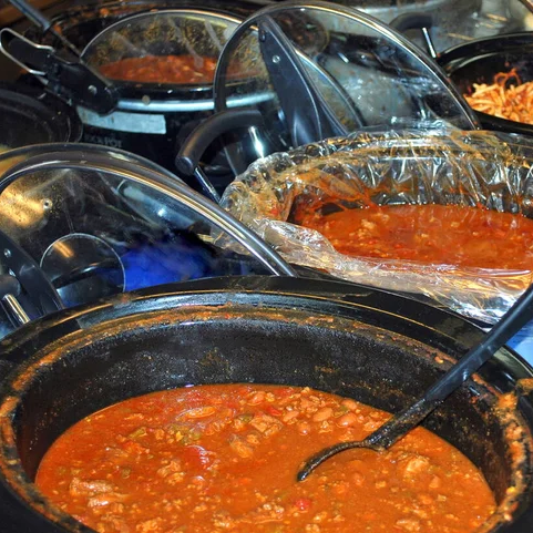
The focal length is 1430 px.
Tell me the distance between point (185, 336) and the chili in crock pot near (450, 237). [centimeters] Around 34.0cm
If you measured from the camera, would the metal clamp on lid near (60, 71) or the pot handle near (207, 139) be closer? The pot handle
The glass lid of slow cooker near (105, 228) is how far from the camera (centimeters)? Around 112.7cm
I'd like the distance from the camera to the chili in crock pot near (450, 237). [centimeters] Around 120.2cm
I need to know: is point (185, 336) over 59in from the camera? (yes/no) No
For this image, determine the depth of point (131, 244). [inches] Around 44.4in
